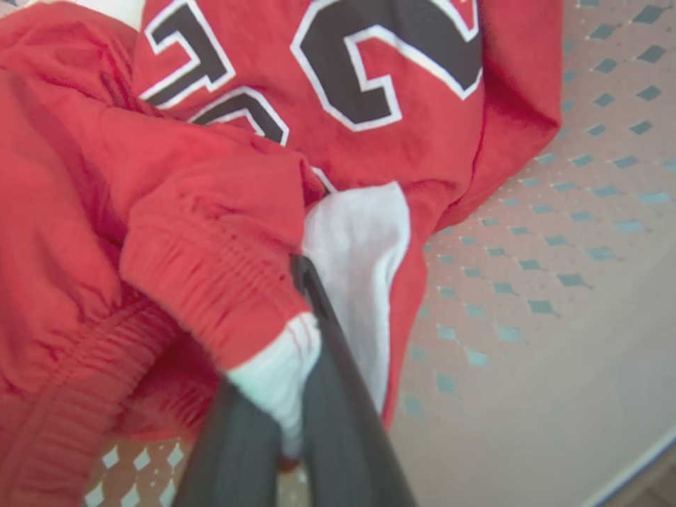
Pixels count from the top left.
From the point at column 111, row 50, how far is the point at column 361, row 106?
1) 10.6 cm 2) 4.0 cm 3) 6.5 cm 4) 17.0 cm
1) 10.6 cm
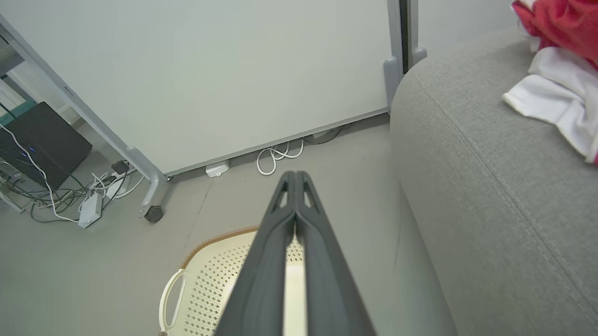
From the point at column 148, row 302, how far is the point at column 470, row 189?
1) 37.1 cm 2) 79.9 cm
2) 79.9 cm
